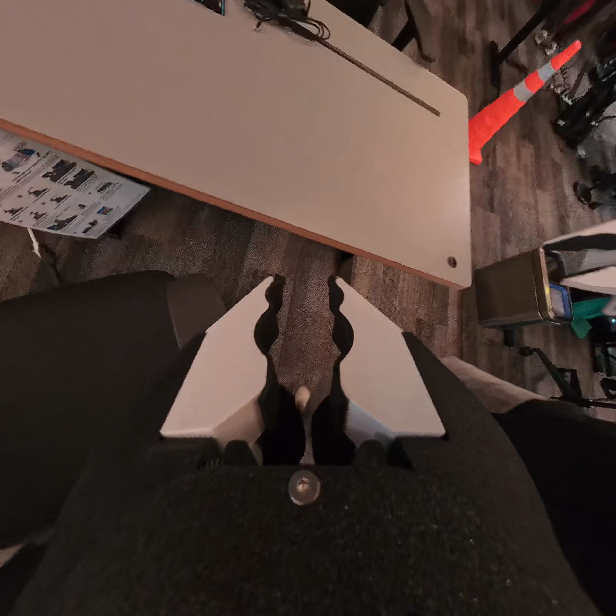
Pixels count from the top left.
point-to-point distance pixel (243,115)–pixel (540,213) (m)	2.8
point-to-point distance pixel (544,351)–pixel (574,165) (m)	2.2
point-to-point distance pixel (502,166)–pixel (64,269) (m)	3.0
pixel (502,166) or pixel (320,305) in front	pixel (320,305)
pixel (64,269) or pixel (574,165) farther away	pixel (574,165)
